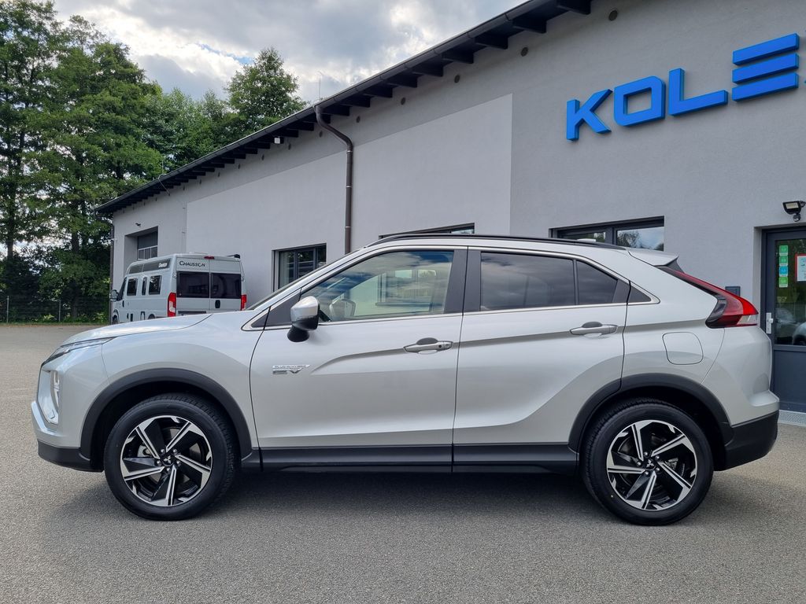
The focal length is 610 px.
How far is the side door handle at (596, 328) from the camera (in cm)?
334.1
